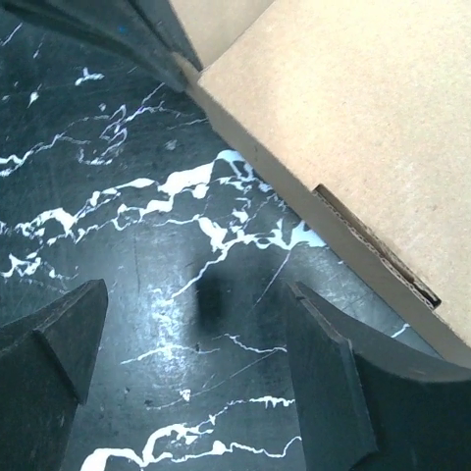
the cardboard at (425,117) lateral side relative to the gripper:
right
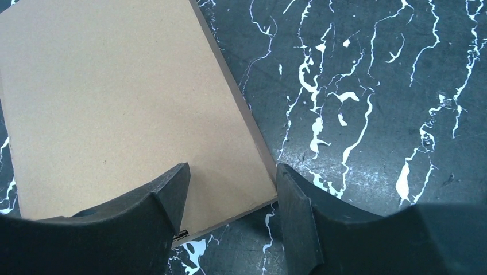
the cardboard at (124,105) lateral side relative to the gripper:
left
